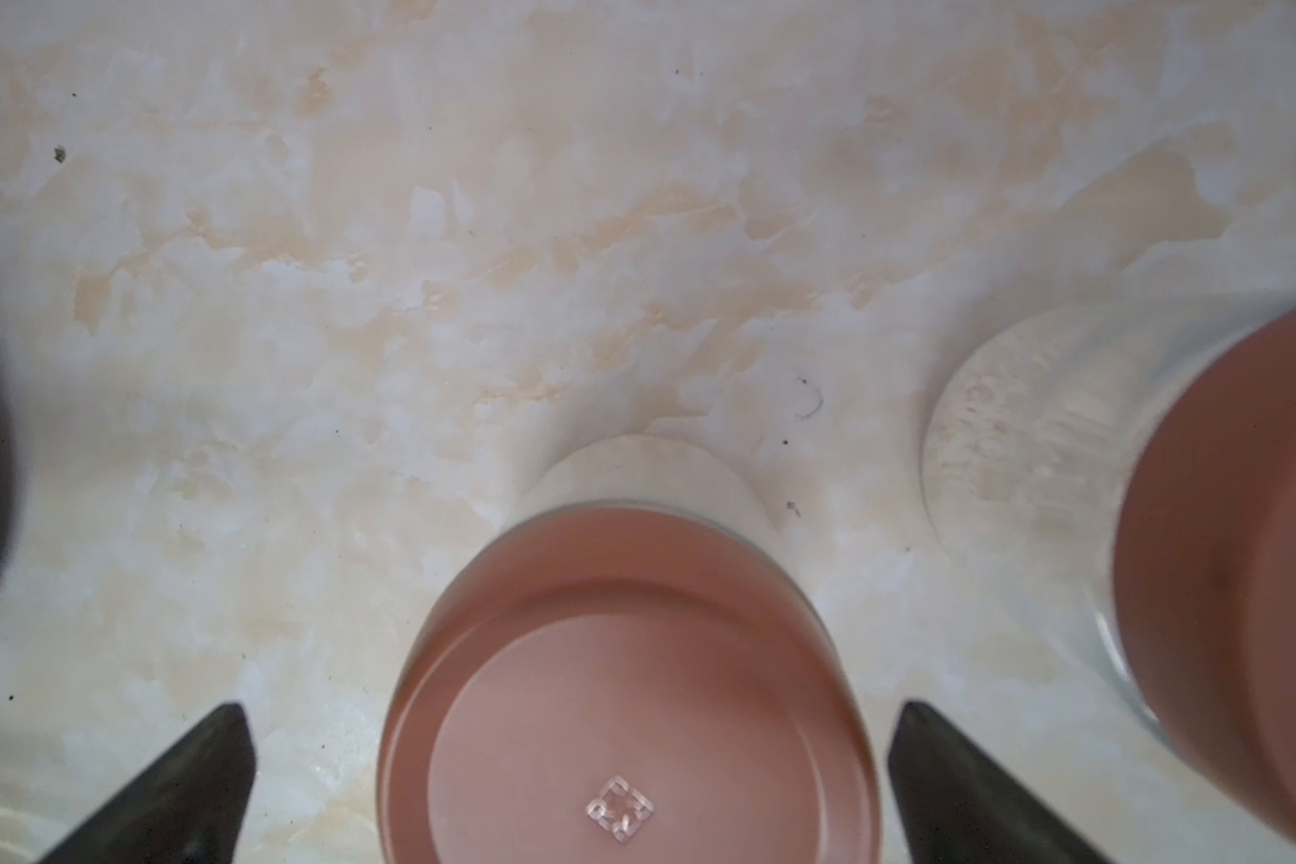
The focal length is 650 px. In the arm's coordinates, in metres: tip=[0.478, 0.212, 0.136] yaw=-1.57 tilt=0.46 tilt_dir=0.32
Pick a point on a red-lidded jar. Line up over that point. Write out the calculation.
Red-lidded jar: at (626, 749)
Spot straight below the gripper: (578, 737)
Gap right in the picture ≈ 0.007 m
Gap up in the picture ≈ -0.002 m
Picture right, in the arm's axes = (cos(yaw), sin(yaw)) = (cos(-1.57), sin(-1.57)) = (0.001, -1.000)
Picture up, in the arm's axes = (-sin(yaw), cos(yaw)) = (1.000, 0.001)
Move = gap right * picture right + gap up * picture up = 0.007 * (0.001, -1.000) + (-0.002) * (1.000, 0.001) = (-0.002, -0.007) m
Target = tip + move = (0.478, 0.212) + (-0.002, -0.007) = (0.476, 0.205) m
Length of the move = sqrt((-0.002)^2 + (-0.007)^2) = 0.007 m
Already lined up (within 0.02 m)? 0.007 < 0.02, so yes
